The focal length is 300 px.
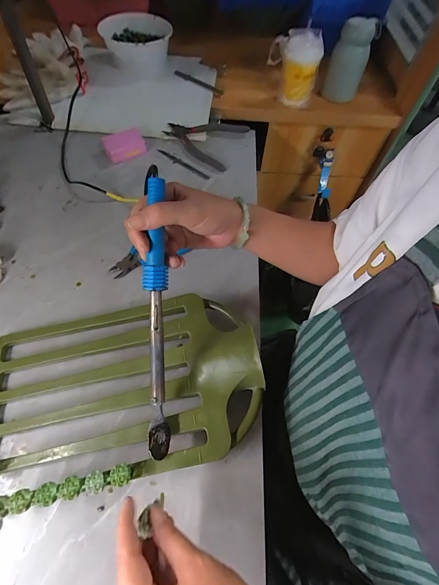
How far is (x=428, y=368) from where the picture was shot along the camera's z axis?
203mm

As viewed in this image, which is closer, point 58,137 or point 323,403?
point 323,403

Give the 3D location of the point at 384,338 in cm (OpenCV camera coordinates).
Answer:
(12.7, 3.5, 23.1)

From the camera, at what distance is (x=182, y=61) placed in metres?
0.817

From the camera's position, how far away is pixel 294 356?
36.6 cm

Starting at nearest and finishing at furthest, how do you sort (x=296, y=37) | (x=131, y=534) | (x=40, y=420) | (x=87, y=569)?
(x=131, y=534)
(x=87, y=569)
(x=40, y=420)
(x=296, y=37)

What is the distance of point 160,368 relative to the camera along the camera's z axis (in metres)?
0.312

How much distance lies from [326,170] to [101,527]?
33.26 inches

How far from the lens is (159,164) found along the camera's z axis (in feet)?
2.047

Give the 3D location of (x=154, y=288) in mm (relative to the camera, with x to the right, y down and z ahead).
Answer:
(-64, -4, 298)

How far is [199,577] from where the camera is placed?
215 mm

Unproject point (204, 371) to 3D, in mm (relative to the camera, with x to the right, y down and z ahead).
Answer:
(-18, 93, 352)

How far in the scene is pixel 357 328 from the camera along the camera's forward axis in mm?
258

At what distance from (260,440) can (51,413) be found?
24.7cm

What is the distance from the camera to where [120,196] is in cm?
55.5

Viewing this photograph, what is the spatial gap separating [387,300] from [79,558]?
38.5 cm

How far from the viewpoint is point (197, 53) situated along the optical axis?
0.913 m

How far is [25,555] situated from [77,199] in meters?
0.516

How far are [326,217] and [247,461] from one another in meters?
0.681

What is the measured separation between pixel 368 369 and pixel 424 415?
4.8cm

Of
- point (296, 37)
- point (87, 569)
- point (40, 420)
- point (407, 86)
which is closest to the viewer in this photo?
point (87, 569)

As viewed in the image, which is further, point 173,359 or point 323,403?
point 173,359

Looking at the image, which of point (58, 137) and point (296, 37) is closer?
point (296, 37)
